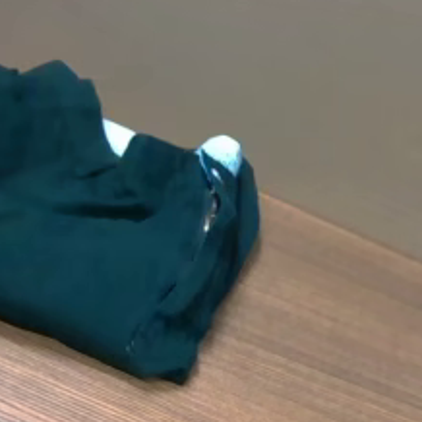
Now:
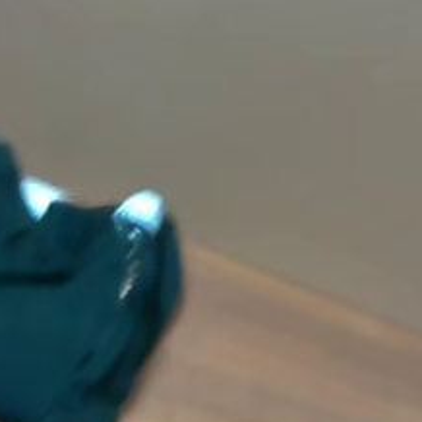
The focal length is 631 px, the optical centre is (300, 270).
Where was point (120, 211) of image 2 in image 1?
[203, 149]
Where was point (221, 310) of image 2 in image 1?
[297, 258]
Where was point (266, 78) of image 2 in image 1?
[351, 19]
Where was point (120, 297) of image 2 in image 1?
[200, 234]
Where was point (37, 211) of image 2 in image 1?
[118, 148]
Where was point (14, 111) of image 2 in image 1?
[94, 52]
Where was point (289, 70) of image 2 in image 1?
[376, 10]
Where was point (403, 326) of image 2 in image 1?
out of view
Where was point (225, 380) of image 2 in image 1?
[303, 325]
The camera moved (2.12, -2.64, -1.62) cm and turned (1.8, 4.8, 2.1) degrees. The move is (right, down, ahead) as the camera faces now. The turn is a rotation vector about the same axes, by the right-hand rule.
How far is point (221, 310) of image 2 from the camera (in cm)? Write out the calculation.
Same point in image 1: (297, 258)
Lens distortion: small
Without the rotation = (297, 258) rotated by (-1.8, -4.8, -2.1) degrees = (244, 279)
Disparity in y = 279 − 310 = -31 px
Pixels from centre = 279 − 270 = 9 px
Depth = (focal length × move down − pixels from centre × move ahead) / disparity = (631 × (-2.64) − 9 × (-1.62)) / (-31) = (-1665.84 − (-14.58)) / (-31) = -1651.26 / (-31) = 53.3 cm
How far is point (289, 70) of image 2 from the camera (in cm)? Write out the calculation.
Same point in image 1: (376, 10)
Lens distortion: small
Without the rotation = (376, 10) rotated by (-1.8, -4.8, -2.1) degrees = (313, 33)
Disparity in y = 33 − 70 = -37 px
Pixels from centre = 33 − 270 = -237 px
Depth = (focal length × move down − pixels from centre × move ahead) / disparity = (631 × (-2.64) − (-237) × (-1.62)) / (-37) = (-1665.84 − 383.94) / (-37) = -2049.78 / (-37) = 55.4 cm
